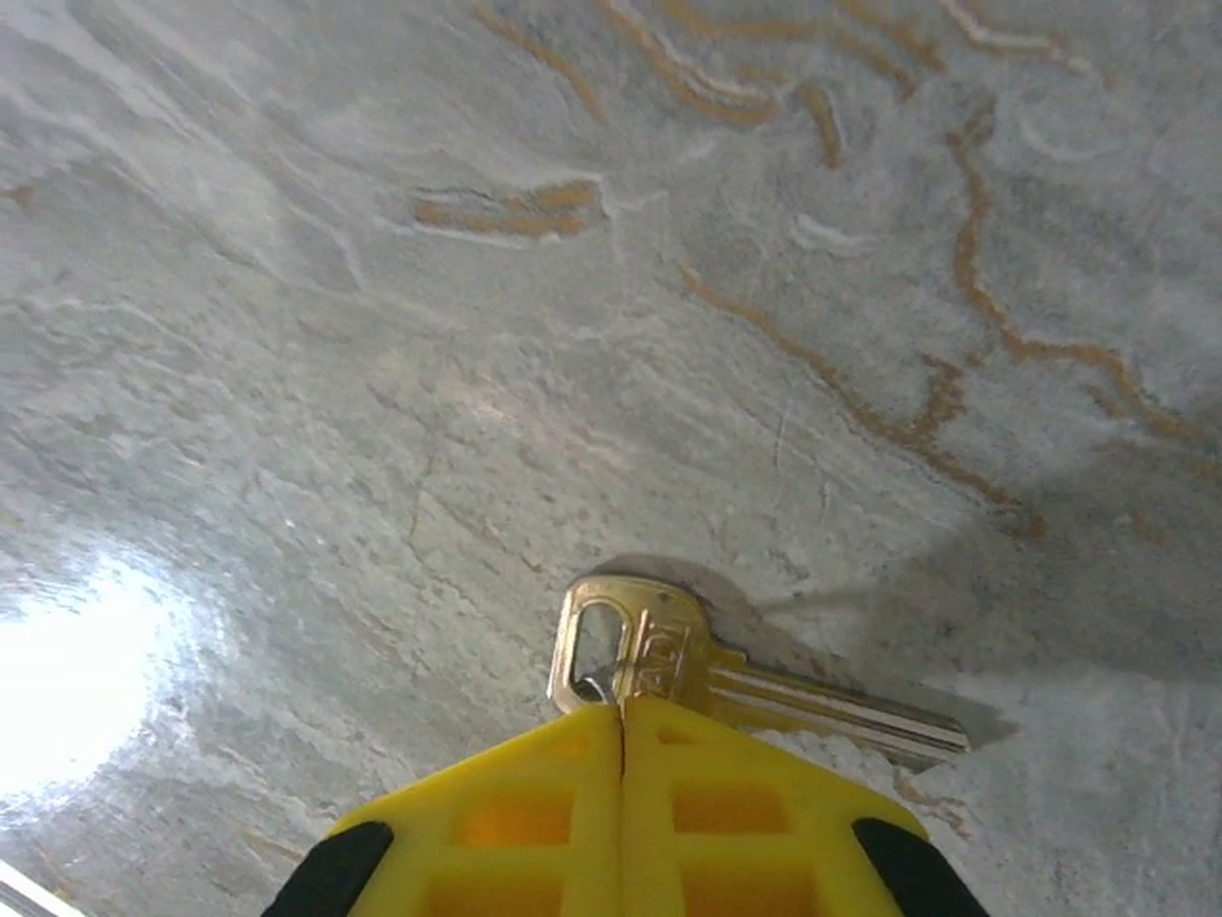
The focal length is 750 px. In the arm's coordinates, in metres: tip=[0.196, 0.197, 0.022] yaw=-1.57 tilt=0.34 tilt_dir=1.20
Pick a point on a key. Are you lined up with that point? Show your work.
Key: at (674, 658)
Spot straight below the gripper: (638, 706)
Offset right in the picture ≈ 0.005 m
Offset up in the picture ≈ 0.008 m
Picture right, in the arm's axes = (cos(yaw), sin(yaw)) = (cos(-1.57), sin(-1.57)) = (0.001, -1.000)
Picture up, in the arm's axes = (-sin(yaw), cos(yaw)) = (1.000, 0.001)
Move = offset right * picture right + offset up * picture up = 0.005 * (0.001, -1.000) + 0.008 * (1.000, 0.001) = (0.008, -0.005) m
Target = tip + move = (0.196, 0.197) + (0.008, -0.005) = (0.204, 0.192) m
Length of the move = sqrt(0.008^2 + (-0.005)^2) = 0.009 m
Lined up (within 0.02 m)? 0.009 < 0.02, so yes
